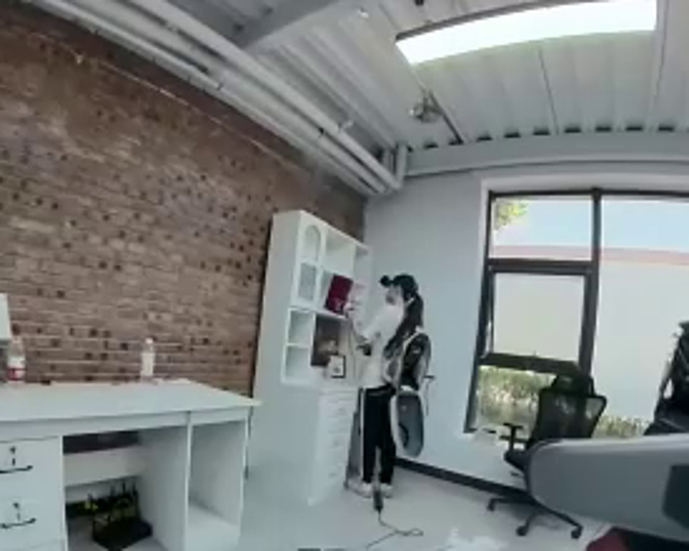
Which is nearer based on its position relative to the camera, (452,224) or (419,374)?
(419,374)

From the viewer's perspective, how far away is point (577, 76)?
88.12 inches

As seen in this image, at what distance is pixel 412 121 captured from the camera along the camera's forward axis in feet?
10.333

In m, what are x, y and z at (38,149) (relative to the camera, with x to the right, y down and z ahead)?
(-1.394, -0.668, 1.484)

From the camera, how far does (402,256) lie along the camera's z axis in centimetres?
356.2

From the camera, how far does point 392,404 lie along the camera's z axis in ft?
7.975

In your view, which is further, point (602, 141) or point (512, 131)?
point (512, 131)

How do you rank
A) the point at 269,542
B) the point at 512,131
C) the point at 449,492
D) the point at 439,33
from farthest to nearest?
the point at 512,131 → the point at 449,492 → the point at 439,33 → the point at 269,542

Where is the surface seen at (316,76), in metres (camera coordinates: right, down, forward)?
(-0.179, -1.430, 2.664)

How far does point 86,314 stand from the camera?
64.61 inches

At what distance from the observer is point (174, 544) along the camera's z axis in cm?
129.2

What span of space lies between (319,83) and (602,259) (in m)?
2.547

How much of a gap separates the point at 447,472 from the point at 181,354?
2239 mm

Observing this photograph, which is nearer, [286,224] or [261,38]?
[261,38]

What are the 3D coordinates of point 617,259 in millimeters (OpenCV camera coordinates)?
(2178, -219, 2757)

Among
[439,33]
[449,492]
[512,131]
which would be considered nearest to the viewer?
[439,33]

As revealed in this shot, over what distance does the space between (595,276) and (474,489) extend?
1955 mm

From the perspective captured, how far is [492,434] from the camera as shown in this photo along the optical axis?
9.390 feet

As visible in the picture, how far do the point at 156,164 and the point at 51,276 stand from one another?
0.855 m

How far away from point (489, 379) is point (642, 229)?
1.787 metres

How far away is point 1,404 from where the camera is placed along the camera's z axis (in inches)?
35.05

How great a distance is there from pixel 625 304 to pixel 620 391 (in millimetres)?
682

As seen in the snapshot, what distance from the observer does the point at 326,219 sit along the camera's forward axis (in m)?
3.297
